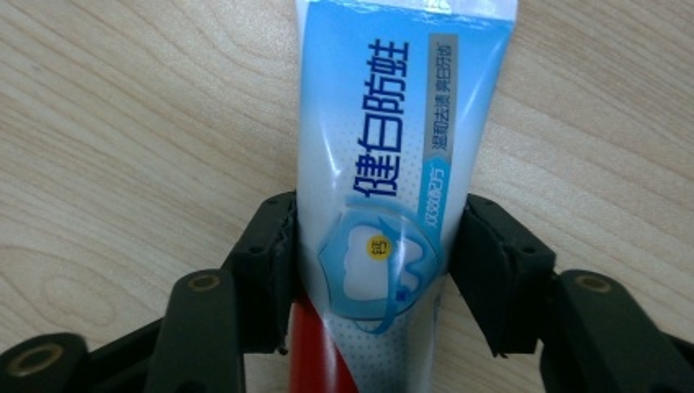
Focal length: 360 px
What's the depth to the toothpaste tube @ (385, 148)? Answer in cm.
The depth of the toothpaste tube @ (385, 148) is 7.6 cm.
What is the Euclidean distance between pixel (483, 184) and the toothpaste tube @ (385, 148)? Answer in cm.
The direct distance between pixel (483, 184) and the toothpaste tube @ (385, 148) works out to 4.7 cm.
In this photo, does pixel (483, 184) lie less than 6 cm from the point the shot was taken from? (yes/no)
No
